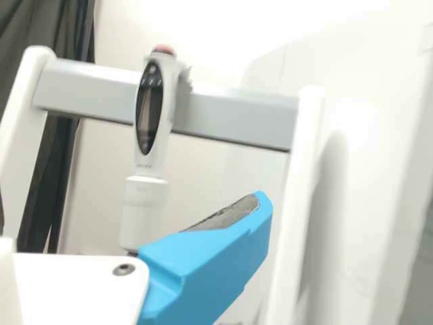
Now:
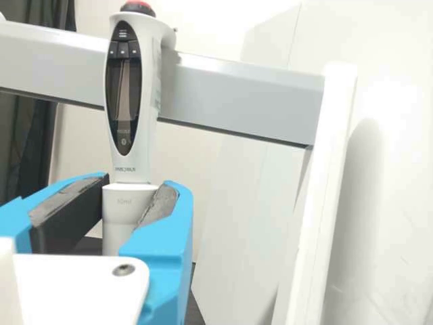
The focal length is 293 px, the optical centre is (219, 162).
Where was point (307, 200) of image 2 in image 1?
[288, 190]
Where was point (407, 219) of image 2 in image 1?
[365, 204]
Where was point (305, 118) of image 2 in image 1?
[285, 129]
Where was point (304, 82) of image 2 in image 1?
[284, 103]
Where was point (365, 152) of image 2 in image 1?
[336, 157]
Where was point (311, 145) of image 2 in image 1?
[290, 149]
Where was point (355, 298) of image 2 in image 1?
[331, 274]
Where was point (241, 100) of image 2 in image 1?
[237, 116]
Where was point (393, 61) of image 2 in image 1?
[353, 86]
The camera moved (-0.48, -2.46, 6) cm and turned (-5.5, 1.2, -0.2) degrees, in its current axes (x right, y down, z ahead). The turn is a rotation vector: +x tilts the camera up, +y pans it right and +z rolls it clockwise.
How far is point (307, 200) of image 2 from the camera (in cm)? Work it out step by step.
Same point in image 1: (288, 190)
Lens distortion: small
Corrected for the turn = (288, 190) rotated by (5.5, -1.2, 0.2) degrees = (281, 162)
Parallax in y = 162 - 200 = -38 px
Pixels from centre = 162 - 162 = 0 px
Depth = (focal length * move down - pixels from centre * move ahead) / parallax = (293 * (-2.46) - 0 * 6) / (-38) = (-720.78 - 0) / (-38) = -720.78 / (-38) = 19.0 cm
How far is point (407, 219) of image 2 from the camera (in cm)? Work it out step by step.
Same point in image 1: (365, 204)
Lens distortion: small
Corrected for the turn = (365, 204) rotated by (5.5, -1.2, 0.2) degrees = (356, 176)
Parallax in x = 356 - 407 = -51 px
Pixels from centre = 356 - 219 = 137 px
Depth = (focal length * move right - pixels from centre * move ahead) / parallax = (293 * (-0.48) - 137 * 6) / (-51) = (-140.64 - 822) / (-51) = -962.64 / (-51) = 18.9 cm
